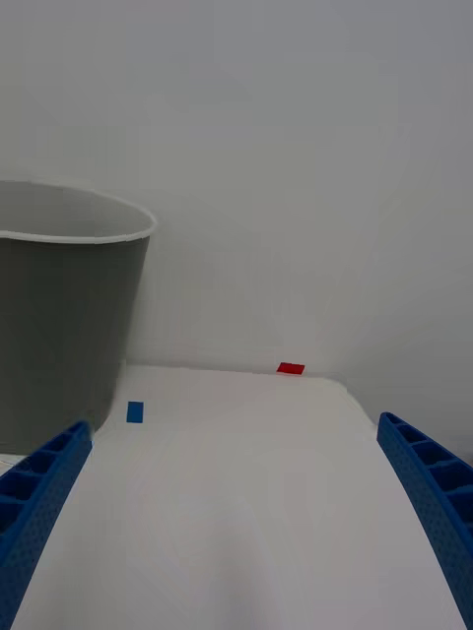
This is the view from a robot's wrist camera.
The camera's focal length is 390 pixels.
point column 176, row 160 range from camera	43.0 centimeters.
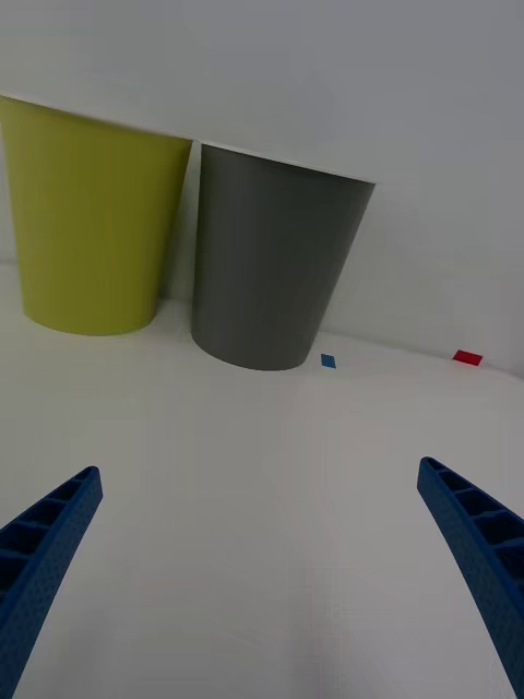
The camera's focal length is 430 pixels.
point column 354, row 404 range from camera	48.5 centimeters.
